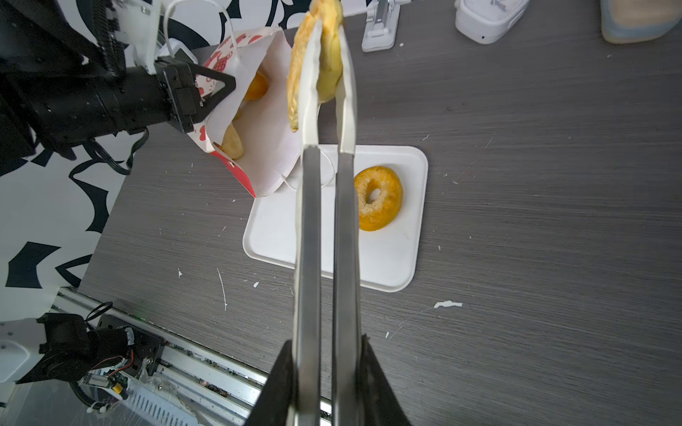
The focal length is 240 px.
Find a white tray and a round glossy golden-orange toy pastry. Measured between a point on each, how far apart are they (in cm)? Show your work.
White tray: pixel (389, 246), depth: about 36.5 cm
Round glossy golden-orange toy pastry: pixel (380, 210), depth: about 34.7 cm
Offset across the image: about 5.4 cm
Depth offset = 36.5 - 34.7 = 1.8 cm
Total distance = sqrt(offset across the image^2 + depth offset^2) = sqrt(5.4^2 + 1.8^2) = 5.7 cm
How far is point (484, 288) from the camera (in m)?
0.311
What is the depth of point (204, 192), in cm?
53.8
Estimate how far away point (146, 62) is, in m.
0.255
